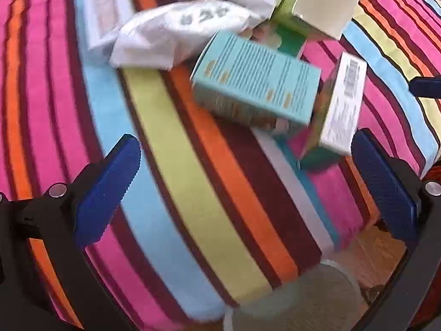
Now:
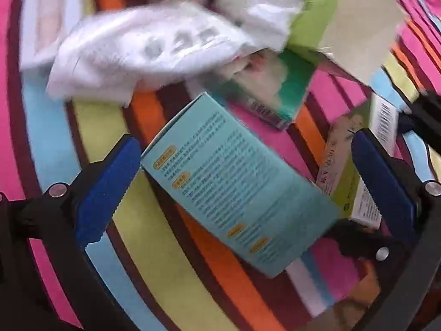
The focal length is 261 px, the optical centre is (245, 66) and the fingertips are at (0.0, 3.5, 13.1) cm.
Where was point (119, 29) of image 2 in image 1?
[160, 13]
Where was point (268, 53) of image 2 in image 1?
[265, 27]
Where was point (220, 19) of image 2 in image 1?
[231, 4]
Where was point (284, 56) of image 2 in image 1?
[279, 30]
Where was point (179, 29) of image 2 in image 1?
[202, 8]
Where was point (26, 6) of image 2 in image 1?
[83, 10]
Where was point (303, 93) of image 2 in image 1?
[296, 56]
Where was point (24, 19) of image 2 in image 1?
[85, 18]
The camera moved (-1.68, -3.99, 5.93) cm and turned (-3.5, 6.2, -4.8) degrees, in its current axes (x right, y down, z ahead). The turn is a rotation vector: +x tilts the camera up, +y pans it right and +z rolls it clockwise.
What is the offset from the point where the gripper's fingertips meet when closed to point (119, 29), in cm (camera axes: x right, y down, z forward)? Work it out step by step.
In image 1: (160, 13)
Lens distortion: large, but it mostly cancels out here
With the camera's turn undone = (160, 13) rotated by (3.5, -6.2, 4.8) degrees = (132, -15)
Disparity in y = -15 - 29 = -44 px
Pixels from centre = -15 - 66 = -81 px
Depth = (focal length * move down - pixels from centre * move ahead) / disparity = (261 * (-3.99) - (-81) * 5.93) / (-44) = (-1041.39 - (-480.33)) / (-44) = -561.06 / (-44) = 12.8 cm
Right of the camera ~ -6.9 cm
Down from the camera ~ -2.0 cm
From the fingertips = (right, down, depth) - fingertips = (-6.9, -2.0, 12.8) - (0.0, 3.5, 13.1) = (-6.9, -5.5, -0.3) cm
Would the fingertips close on that exact spot? no
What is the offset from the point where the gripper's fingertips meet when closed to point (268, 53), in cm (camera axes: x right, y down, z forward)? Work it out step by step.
In image 1: (265, 27)
Lens distortion: small
With the camera's turn undone = (265, 27) rotated by (3.5, -6.2, 4.8) degrees = (241, 11)
Disparity in y = 11 - 53 = -42 px
Pixels from centre = 11 - 66 = -55 px
Depth = (focal length * move down - pixels from centre * move ahead) / disparity = (261 * (-3.99) - (-55) * 5.93) / (-42) = (-1041.39 - (-326.15)) / (-42) = -715.24 / (-42) = 17.0 cm
Right of the camera = (x - centre x) * depth / focal length = (268 - 245) * 17.0 / 261 = 1.5 cm
Down from the camera = (y - centre y) * depth / focal length = (53 - 66) * 17.0 / 261 = -0.8 cm
From the fingertips = (right, down, depth) - fingertips = (1.5, -0.8, 17.0) - (0.0, 3.5, 13.1) = (1.5, -4.3, 3.9) cm
Would the fingertips close on that exact spot? no
